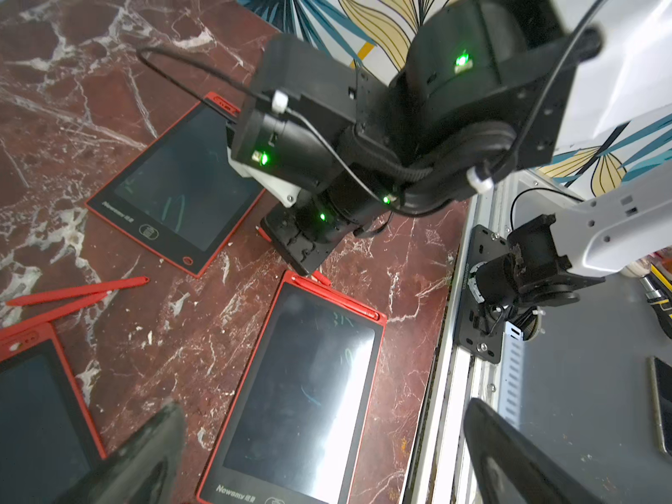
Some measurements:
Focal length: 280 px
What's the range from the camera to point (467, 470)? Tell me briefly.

From the viewpoint of this photo, point (467, 470) is 343 millimetres away.

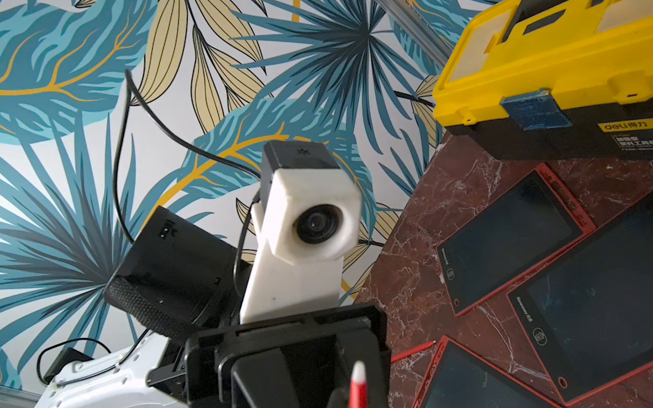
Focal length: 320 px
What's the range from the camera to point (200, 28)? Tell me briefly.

From the viewpoint of this photo, point (200, 28) is 633 millimetres away.

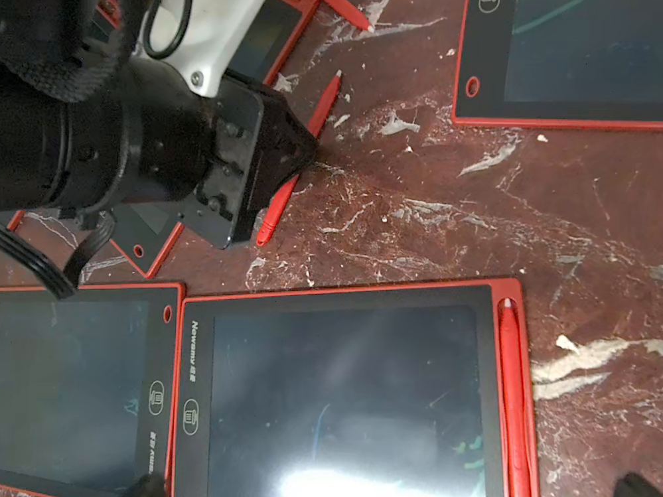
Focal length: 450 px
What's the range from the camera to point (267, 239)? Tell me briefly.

From the viewpoint of this photo, point (267, 239) is 300 millimetres away.

